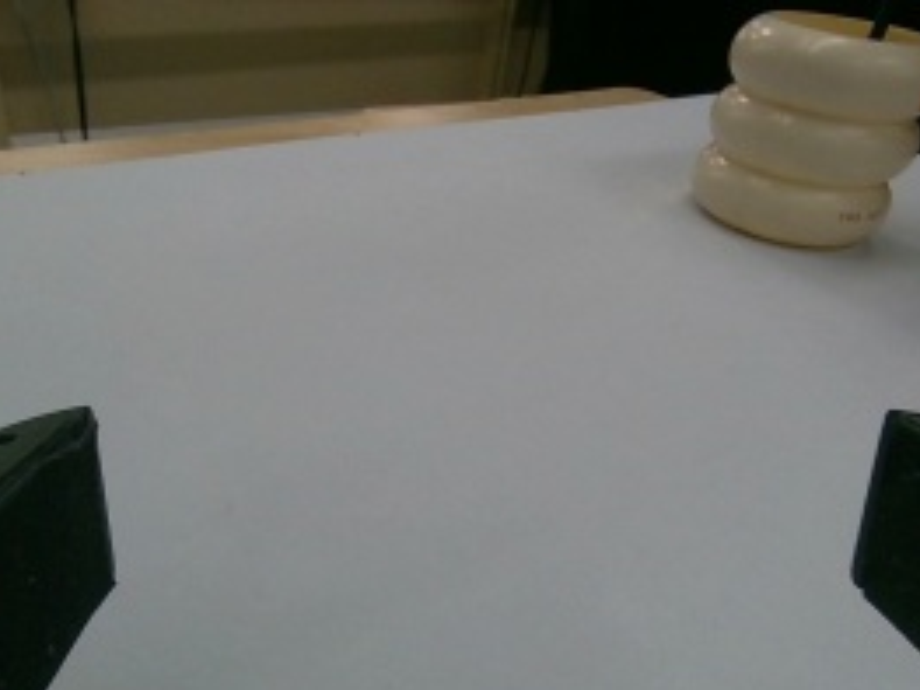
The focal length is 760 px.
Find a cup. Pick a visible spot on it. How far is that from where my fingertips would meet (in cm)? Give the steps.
Where the fingertips would meet: pixel (470, 433), depth ≈ 11.2 cm
Cup: pixel (827, 96), depth ≈ 35.5 cm
Ahead = object depth − fingertip depth = 35.5 − 11.2 = 24.3 cm
Right of the fingertips ≈ 19.0 cm
Down from the fingertips ≈ -15.5 cm
Total distance = √(ahead² + right² + down²) = √(24.3² + 19.0² + (-15.5)²) = 34.5 cm
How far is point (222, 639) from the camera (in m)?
0.173
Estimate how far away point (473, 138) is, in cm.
49.9
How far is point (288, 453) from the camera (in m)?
0.227
